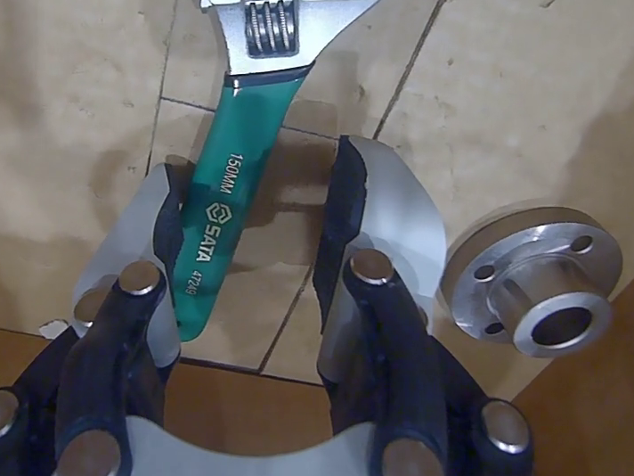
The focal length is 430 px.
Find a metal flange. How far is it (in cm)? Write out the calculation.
Position in the image: (532, 280)
Edges: (514, 346), (549, 207)
Size in pixels = sqrt((549 - 514)**2 + (346 - 207)**2) = 143 px
Real size ~ 4.4 cm
Distance = focal length * real size / size in pixels = 430 * 4.4 / 143 = 13.2 cm
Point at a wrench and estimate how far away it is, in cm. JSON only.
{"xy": [279, 9], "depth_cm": 9.3}
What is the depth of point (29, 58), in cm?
10.7
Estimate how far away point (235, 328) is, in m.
0.157
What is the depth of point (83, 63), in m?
0.108
